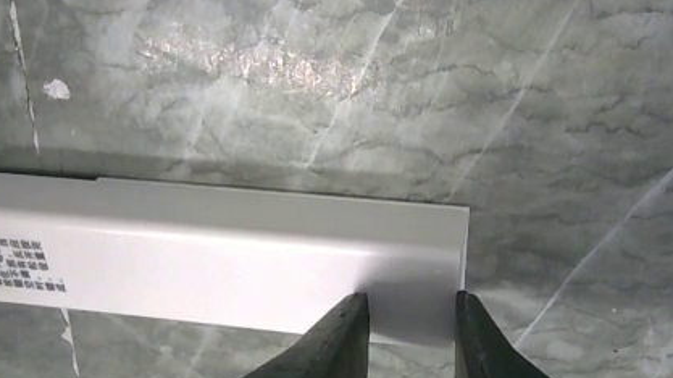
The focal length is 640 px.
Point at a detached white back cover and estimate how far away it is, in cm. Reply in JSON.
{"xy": [194, 254], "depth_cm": 15.0}
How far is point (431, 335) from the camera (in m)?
0.153
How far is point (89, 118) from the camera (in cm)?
16.4
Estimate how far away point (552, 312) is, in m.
0.174
